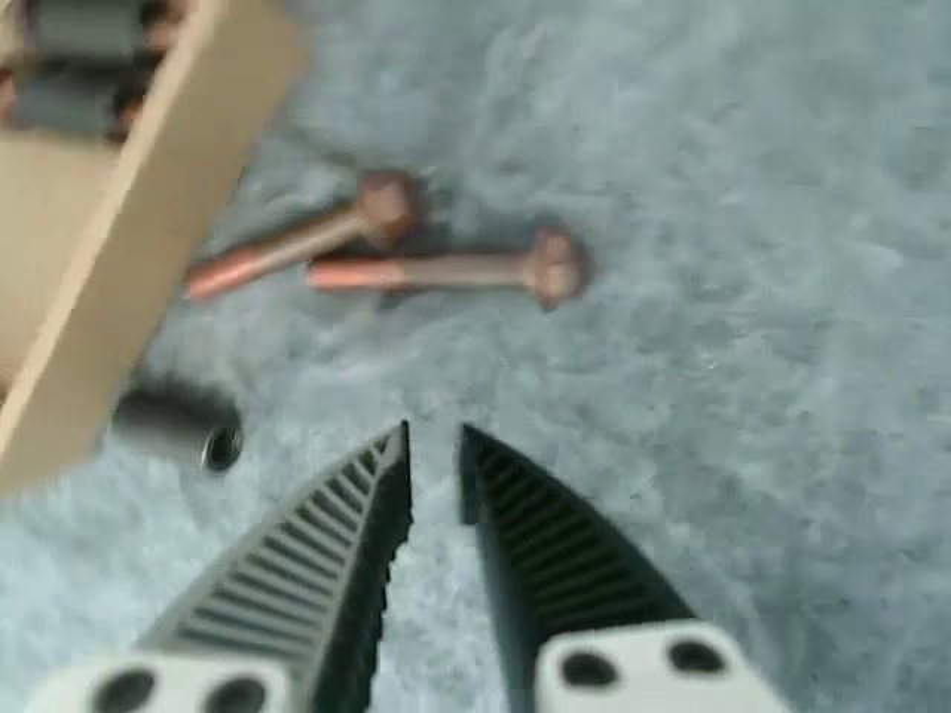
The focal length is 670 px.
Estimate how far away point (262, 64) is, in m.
0.17
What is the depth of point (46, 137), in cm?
20.7
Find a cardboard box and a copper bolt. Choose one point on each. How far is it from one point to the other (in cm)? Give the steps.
Cardboard box: at (107, 222), depth ≈ 15.4 cm
Copper bolt: at (550, 271), depth ≈ 15.5 cm
Offset across the image ≈ 10.2 cm
Depth offset = 15.5 - 15.4 = 0.1 cm
Distance = sqrt(offset across the image^2 + depth offset^2) = sqrt(10.2^2 + 0.1^2) = 10.2 cm
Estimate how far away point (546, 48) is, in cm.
15.9
